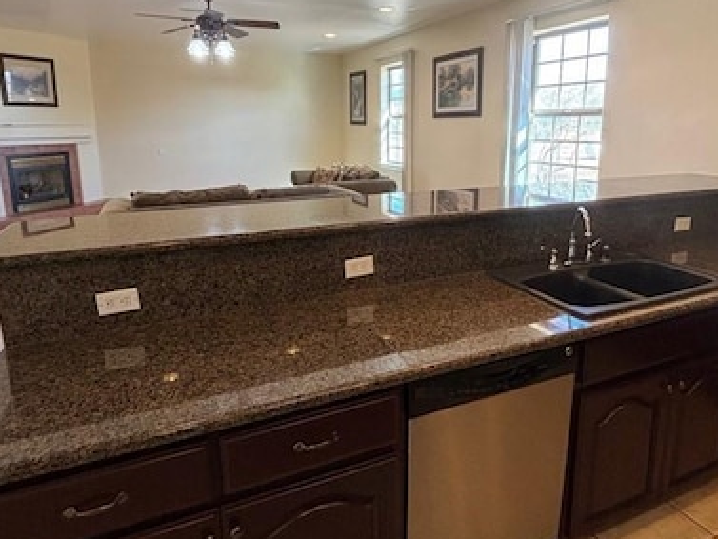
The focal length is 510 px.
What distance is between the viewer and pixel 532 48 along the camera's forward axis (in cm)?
413

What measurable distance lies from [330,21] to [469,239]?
4.41 m

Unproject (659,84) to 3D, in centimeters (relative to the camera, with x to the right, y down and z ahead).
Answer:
(200, -123, 314)

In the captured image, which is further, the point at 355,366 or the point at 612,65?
the point at 612,65

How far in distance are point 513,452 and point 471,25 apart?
4425 mm

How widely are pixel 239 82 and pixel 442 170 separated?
12.3 feet

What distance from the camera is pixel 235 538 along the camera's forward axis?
4.05 ft

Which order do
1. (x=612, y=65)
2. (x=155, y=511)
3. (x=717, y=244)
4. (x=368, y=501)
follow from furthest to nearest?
1. (x=612, y=65)
2. (x=717, y=244)
3. (x=368, y=501)
4. (x=155, y=511)

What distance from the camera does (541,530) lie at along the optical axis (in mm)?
1720

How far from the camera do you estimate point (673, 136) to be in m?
3.13

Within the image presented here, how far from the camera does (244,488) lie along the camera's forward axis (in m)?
1.21

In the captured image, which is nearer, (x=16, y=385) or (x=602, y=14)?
(x=16, y=385)

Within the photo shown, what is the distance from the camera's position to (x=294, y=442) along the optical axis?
1.22m

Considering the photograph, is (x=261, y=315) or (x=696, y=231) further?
(x=696, y=231)

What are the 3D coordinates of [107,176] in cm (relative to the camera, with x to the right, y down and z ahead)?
(-341, -132, 709)

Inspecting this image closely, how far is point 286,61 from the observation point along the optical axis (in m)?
7.65

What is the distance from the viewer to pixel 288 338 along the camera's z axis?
4.81 feet

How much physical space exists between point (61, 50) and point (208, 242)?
21.0 feet

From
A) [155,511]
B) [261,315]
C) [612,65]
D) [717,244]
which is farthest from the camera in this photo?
[612,65]

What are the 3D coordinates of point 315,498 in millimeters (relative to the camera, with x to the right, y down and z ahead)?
(-99, 539, 1298)

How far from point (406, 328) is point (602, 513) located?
98 centimetres

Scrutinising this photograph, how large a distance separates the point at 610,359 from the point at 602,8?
9.88 ft

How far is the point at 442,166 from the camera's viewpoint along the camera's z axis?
18.2 feet
